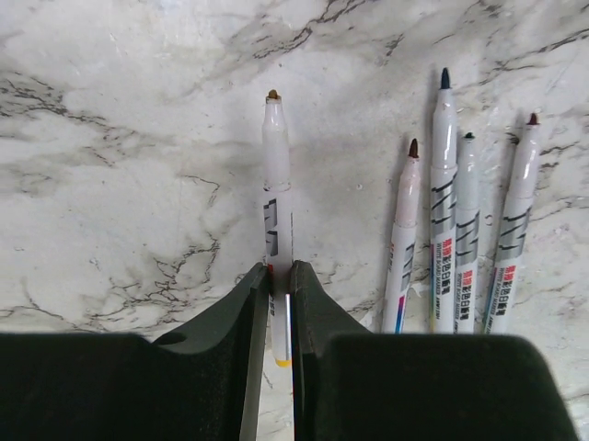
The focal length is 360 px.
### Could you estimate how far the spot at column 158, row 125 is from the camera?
Close to 5.3 in.

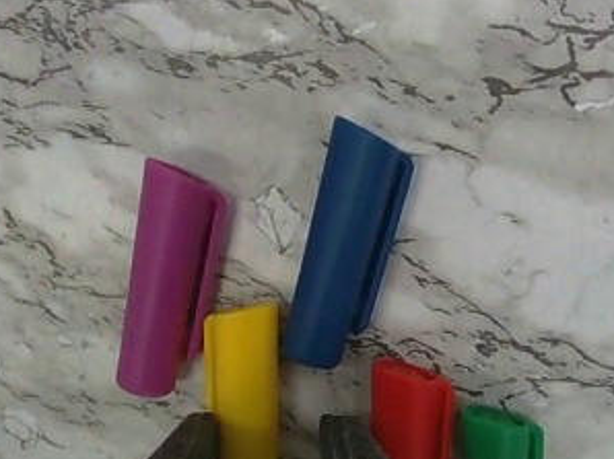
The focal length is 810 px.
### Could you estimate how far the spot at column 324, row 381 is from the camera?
Close to 5.8 in.

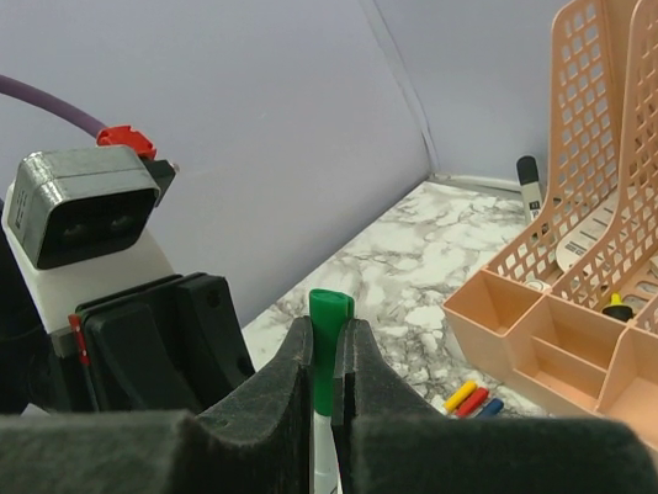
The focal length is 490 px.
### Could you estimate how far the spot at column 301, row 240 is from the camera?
Close to 33.0 in.

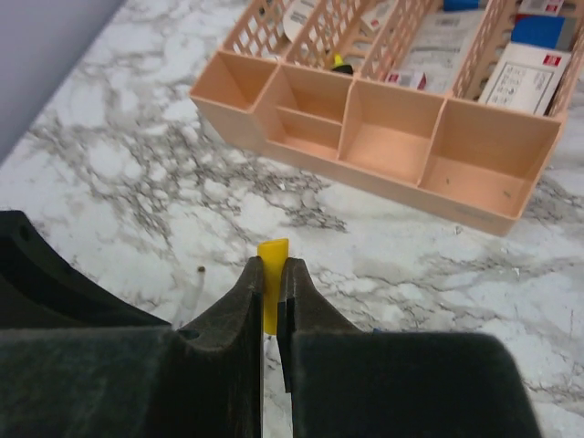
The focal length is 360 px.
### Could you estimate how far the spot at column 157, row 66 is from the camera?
Close to 21.3 in.

